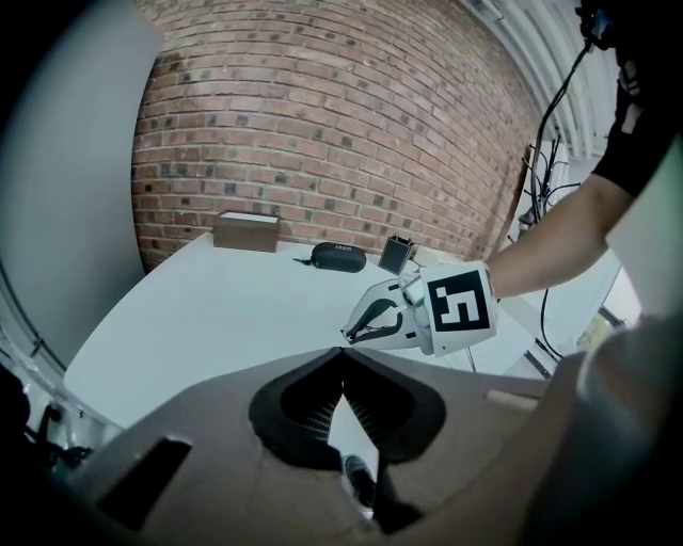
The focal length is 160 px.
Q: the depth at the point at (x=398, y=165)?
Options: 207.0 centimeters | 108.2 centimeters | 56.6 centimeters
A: 56.6 centimeters
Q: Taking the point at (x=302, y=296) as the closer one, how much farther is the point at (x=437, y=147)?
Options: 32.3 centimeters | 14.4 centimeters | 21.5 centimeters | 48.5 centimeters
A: 21.5 centimeters
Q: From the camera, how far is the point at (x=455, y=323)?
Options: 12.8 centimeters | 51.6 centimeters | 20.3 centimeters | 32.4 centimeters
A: 12.8 centimeters
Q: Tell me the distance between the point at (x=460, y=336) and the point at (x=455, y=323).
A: 1.3 centimeters
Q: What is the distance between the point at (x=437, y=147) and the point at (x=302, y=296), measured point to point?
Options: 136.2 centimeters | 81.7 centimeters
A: 81.7 centimeters
